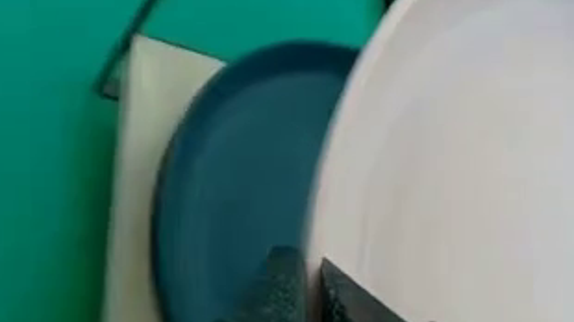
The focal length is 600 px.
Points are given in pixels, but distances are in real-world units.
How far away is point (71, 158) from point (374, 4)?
271 millimetres

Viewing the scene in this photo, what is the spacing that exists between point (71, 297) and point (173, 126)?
0.083m

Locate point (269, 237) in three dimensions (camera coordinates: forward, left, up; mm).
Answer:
(251, 8, -32)

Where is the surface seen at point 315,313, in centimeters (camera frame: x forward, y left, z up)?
(9.0, -0.4, -2.3)

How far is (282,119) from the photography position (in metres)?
0.279

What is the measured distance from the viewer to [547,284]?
0.545 feet

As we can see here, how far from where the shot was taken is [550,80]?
16.6 centimetres

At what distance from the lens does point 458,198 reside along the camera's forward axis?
0.505 ft

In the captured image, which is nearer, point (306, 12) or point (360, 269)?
point (360, 269)

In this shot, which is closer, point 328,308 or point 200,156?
point 328,308

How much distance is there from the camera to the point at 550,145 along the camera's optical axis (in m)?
0.167

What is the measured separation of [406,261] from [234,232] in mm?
108

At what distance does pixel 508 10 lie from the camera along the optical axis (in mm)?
155

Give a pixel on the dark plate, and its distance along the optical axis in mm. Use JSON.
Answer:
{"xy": [226, 200], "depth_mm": 244}

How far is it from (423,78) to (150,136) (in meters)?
0.131

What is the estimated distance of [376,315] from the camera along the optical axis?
7.8 centimetres

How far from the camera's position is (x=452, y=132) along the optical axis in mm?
152

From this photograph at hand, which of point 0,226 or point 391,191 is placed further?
point 0,226
